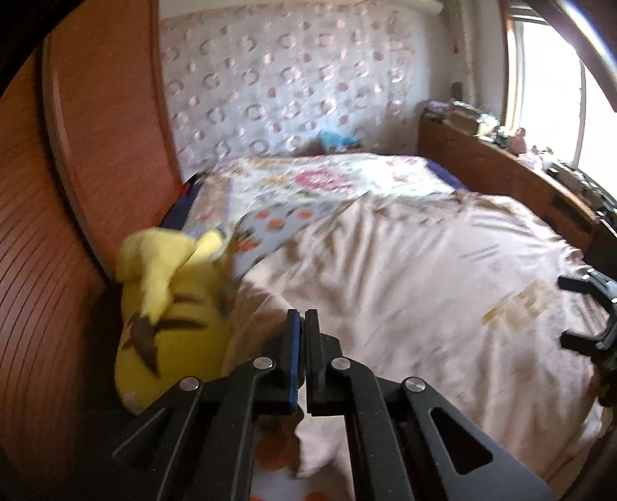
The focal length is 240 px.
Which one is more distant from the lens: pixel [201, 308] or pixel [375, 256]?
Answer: pixel [201, 308]
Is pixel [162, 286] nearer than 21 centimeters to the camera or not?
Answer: no
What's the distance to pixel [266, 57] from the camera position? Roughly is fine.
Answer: 132 centimeters
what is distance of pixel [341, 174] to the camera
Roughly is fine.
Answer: 110 centimeters
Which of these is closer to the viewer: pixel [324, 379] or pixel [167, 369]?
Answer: pixel [324, 379]
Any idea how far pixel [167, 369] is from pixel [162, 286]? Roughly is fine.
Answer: 13 centimeters
